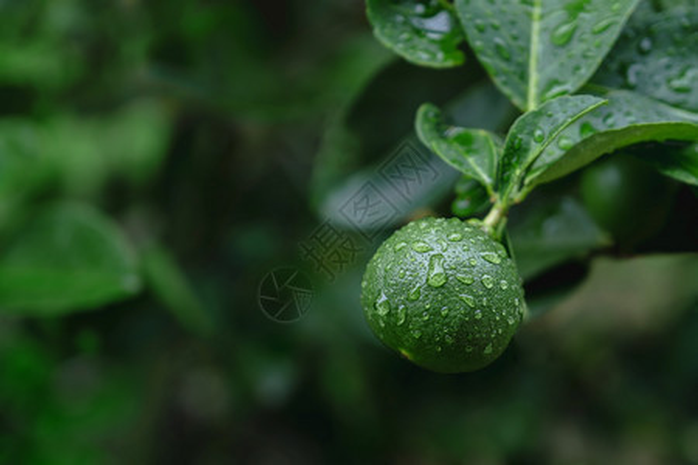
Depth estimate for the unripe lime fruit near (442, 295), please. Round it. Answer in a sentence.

I'd say 11 inches.

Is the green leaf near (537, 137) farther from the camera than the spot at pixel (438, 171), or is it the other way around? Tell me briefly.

Farther: the spot at pixel (438, 171)

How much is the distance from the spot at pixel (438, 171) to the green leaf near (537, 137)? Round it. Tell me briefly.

Around 3 inches.

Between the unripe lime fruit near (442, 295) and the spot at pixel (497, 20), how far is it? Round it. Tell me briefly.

Roughly 4 inches in a straight line.

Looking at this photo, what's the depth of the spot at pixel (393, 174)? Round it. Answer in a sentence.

It's roughly 15 inches from the lens.

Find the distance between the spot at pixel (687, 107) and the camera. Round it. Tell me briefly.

Roughly 12 inches from the viewpoint.

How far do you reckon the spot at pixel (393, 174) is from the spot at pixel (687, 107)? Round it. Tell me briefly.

approx 4 inches

